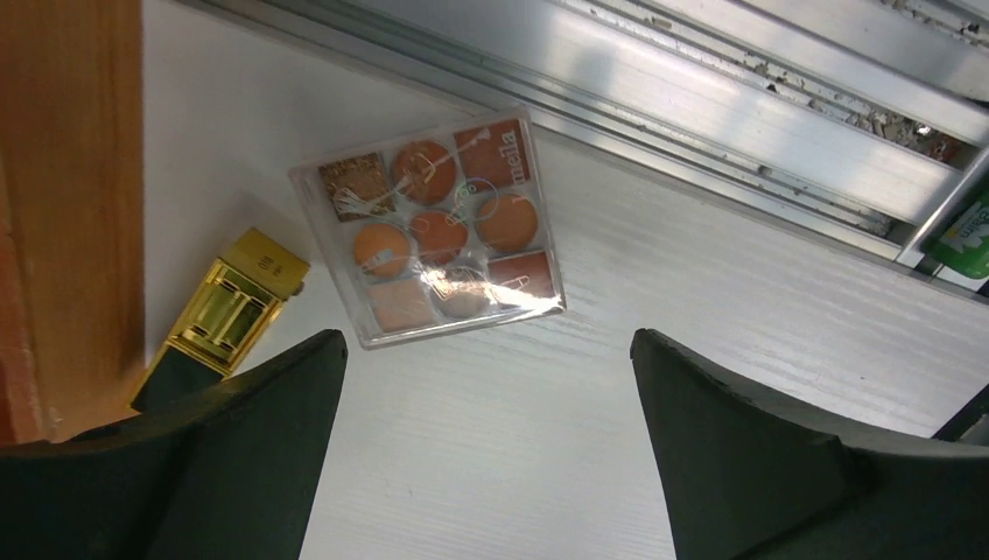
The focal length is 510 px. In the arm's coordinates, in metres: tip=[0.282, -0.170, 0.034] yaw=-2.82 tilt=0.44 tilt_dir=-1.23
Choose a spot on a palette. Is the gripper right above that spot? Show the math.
Palette: at (423, 203)
Spot straight below the gripper: (488, 298)
Gap right in the picture ≈ -0.020 m
Gap up in the picture ≈ 0.035 m
Picture right, in the arm's axes = (cos(yaw), sin(yaw)) = (cos(-2.82), sin(-2.82)) = (-0.949, -0.316)
Picture up, in the arm's axes = (-sin(yaw), cos(yaw)) = (0.316, -0.949)
Move = gap right · picture right + gap up · picture up = -0.020 · (-0.949, -0.316) + 0.035 · (0.316, -0.949) = (0.030, -0.027) m
Target = tip + move = (0.282, -0.170) + (0.030, -0.027) = (0.312, -0.197) m
Distance to move = √(0.030² + (-0.027)²) = 0.040 m
Lined up (within 0.02 m)? 0.040 ≥ 0.02, so no
